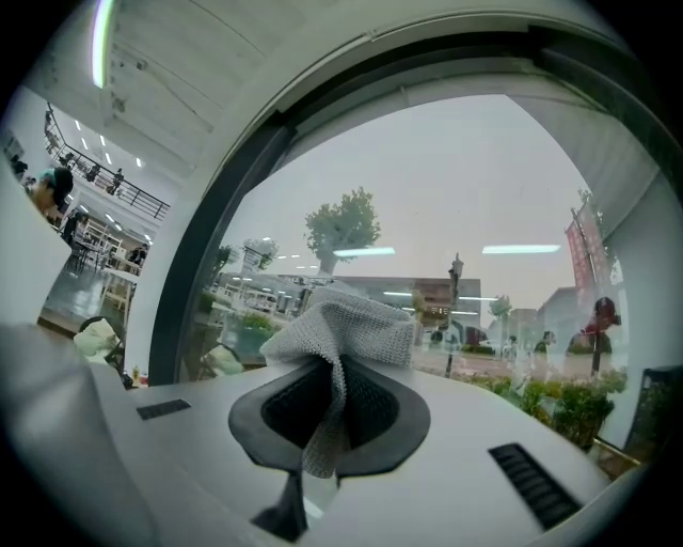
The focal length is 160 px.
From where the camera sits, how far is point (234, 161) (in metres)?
0.665

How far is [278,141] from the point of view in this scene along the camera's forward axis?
2.815 ft

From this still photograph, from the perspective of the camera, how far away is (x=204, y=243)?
1.939ft

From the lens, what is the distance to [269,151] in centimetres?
82.1

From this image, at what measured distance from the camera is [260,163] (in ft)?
2.596

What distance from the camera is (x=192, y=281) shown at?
552 millimetres

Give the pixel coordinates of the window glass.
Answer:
(458,181)

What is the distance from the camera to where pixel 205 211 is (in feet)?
1.911

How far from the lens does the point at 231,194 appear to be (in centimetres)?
67.3
